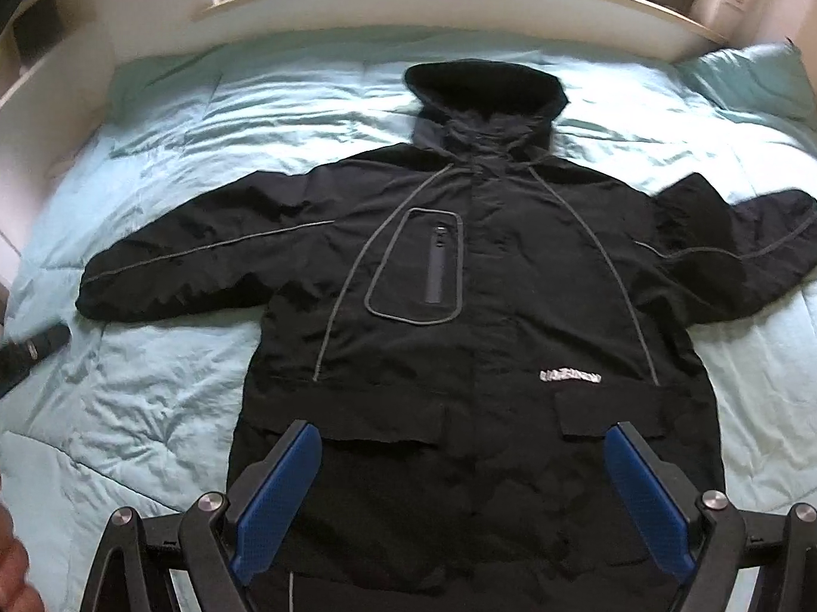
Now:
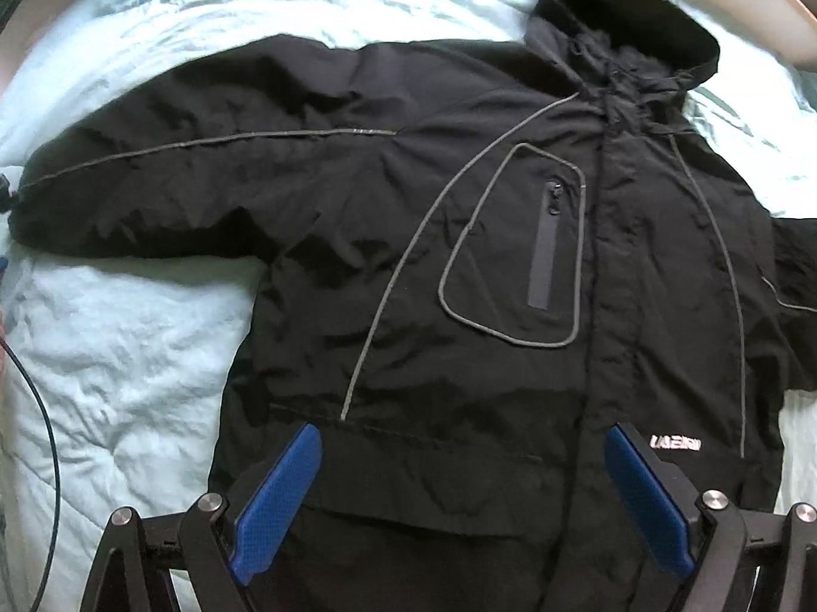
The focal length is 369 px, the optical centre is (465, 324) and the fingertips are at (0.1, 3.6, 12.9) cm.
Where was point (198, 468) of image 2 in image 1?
[228, 433]
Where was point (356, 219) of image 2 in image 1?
[315, 271]
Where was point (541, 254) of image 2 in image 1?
[433, 271]
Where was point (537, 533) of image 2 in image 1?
[452, 447]
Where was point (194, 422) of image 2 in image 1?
[226, 405]
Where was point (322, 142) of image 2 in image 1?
[292, 233]
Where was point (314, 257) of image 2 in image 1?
[293, 293]
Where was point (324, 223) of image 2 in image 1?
[297, 274]
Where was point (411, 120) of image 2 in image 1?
[342, 211]
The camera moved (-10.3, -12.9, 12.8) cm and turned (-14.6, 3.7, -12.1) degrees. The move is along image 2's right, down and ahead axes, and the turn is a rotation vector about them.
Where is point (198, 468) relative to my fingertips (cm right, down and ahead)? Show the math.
In image 1: (228, 433)
Lens distortion: too large to triangulate
Depth ≈ 20.3 cm
Right of the camera ≈ -19.7 cm
Down from the camera ≈ 10.6 cm
Offset = (right, down, depth) - fingertips = (-19.7, 10.6, 20.3) - (0.1, 3.6, 12.9) = (-19.8, 7.0, 7.4) cm
Would closing now pinch that exact spot? no
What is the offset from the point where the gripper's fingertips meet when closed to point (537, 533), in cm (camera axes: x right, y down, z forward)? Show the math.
In image 1: (452, 447)
Lens distortion: too large to triangulate
Depth ≈ 23.4 cm
Right of the camera ≈ 5.2 cm
Down from the camera ≈ 15.3 cm
Offset = (right, down, depth) - fingertips = (5.2, 15.3, 23.4) - (0.1, 3.6, 12.9) = (5.1, 11.7, 10.5) cm
Would closing now pinch that exact spot? no
